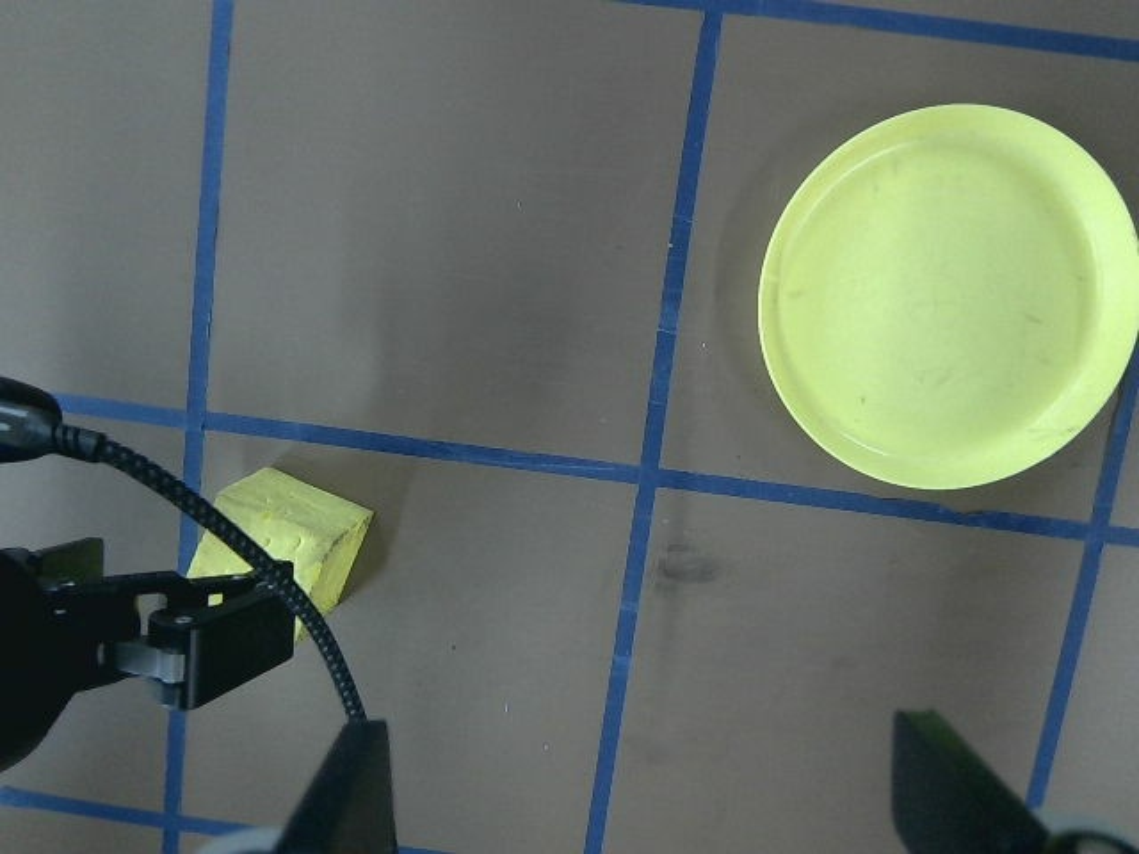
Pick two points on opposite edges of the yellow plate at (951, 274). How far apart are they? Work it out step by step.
Physical span ≈ 18.8 cm
Opposite edges: (948, 105), (948, 486)
Span in the image = 486 − 105 = 381 px
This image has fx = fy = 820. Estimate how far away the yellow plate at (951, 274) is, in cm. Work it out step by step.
Distance from the camera = focal length × physical span ÷ span in the image = 820 × 18.8 ÷ 381 = 40.5 cm
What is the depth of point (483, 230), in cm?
42.5
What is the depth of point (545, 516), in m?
0.45
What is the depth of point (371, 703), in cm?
46.7
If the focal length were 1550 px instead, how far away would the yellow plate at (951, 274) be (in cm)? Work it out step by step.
Distance from the camera = focal length × physical span ÷ span in the image = 1550 × 18.8 ÷ 381 = 76.5 cm
